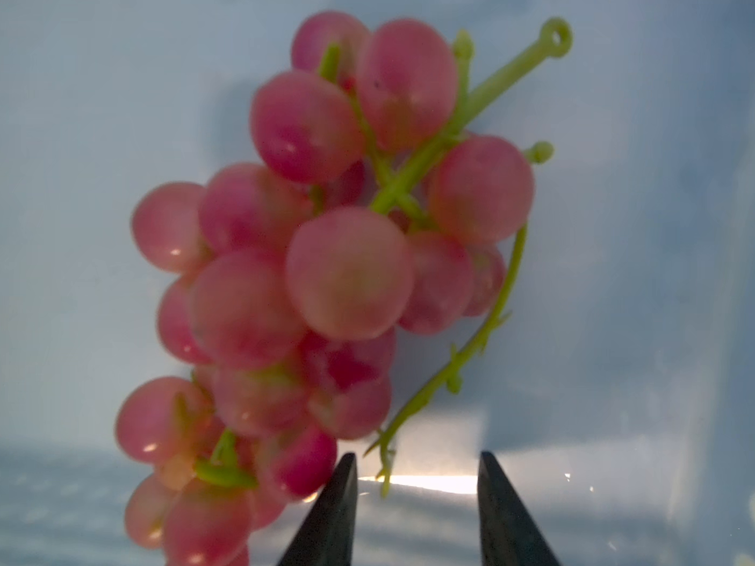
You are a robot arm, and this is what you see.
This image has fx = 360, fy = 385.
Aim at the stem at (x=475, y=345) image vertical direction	up
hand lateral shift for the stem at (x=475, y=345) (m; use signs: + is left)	-0.02
